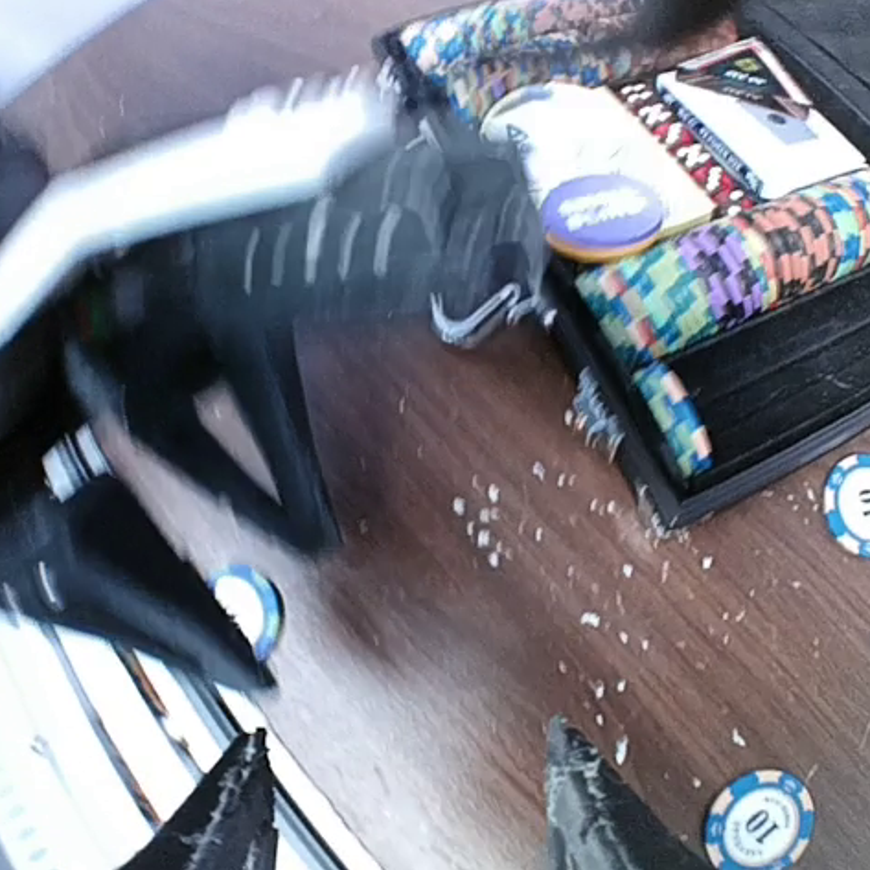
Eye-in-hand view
Q1. Which direction in the picture, left or right, would the poker chip at (762, 817) travel if it were pushed directly toward the gripper?
A1. left

Q2. Cutting the print down the middle and keeping only the right piece, would you still have most of the poker chip at (762, 817)?
A2. yes

